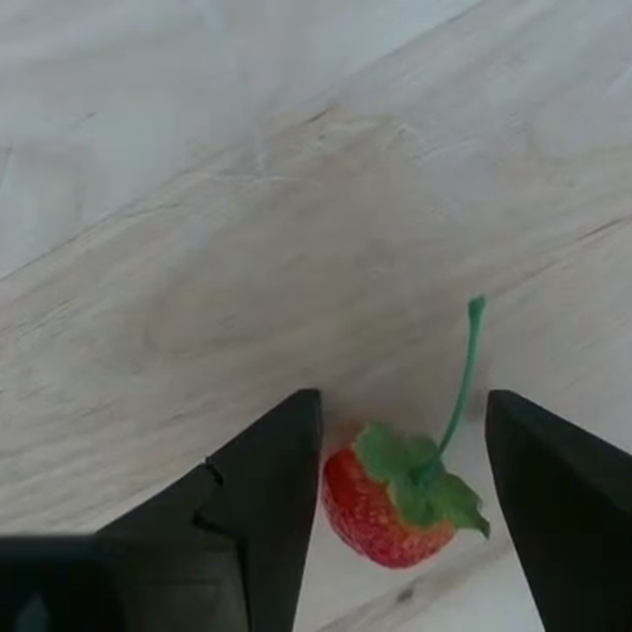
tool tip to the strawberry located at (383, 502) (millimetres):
16
